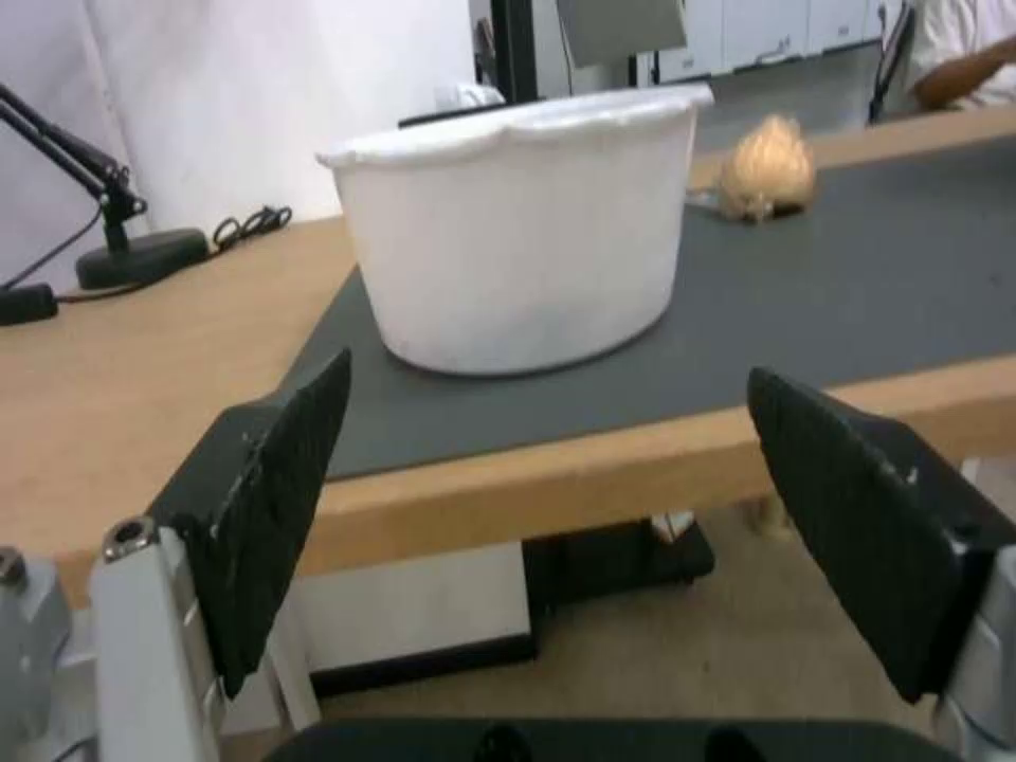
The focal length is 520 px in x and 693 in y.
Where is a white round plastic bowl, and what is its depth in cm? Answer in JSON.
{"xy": [519, 233], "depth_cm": 25.6}
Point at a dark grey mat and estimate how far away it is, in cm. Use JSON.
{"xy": [900, 276], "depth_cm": 34.1}
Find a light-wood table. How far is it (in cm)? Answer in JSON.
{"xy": [139, 372], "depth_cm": 39.2}
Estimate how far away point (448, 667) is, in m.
1.123
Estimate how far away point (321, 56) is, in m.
0.775
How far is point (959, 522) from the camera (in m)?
0.075
